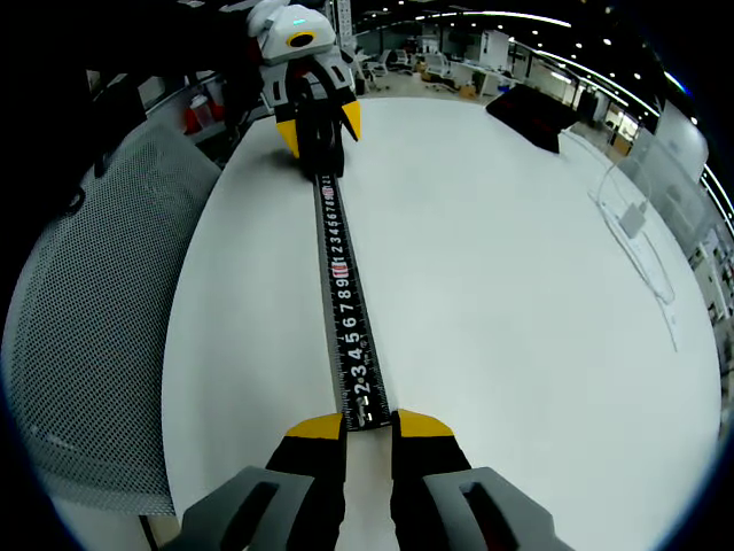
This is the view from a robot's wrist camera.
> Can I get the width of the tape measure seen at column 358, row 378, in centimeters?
approximately 2.6 centimeters
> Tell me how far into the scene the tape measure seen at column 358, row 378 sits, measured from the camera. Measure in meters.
approximately 0.129 meters
